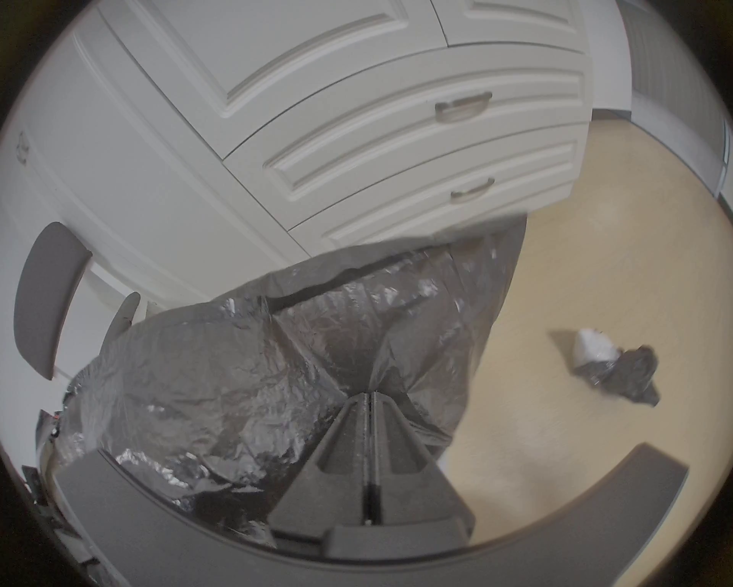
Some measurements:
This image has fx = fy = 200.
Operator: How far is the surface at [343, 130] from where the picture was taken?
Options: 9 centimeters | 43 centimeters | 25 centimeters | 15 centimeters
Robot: 25 centimeters
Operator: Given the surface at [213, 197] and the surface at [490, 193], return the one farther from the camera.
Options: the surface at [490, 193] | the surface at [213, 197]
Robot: the surface at [490, 193]
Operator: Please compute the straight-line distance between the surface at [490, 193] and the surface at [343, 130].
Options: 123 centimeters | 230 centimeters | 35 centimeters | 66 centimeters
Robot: 35 centimeters
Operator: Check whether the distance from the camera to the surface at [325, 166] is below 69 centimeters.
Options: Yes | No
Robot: Yes
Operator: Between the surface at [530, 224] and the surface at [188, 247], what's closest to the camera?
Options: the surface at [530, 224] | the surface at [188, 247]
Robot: the surface at [188, 247]
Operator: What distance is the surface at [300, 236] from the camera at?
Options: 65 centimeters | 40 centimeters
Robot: 40 centimeters
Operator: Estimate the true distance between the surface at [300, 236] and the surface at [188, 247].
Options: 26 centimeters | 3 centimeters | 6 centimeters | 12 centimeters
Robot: 26 centimeters
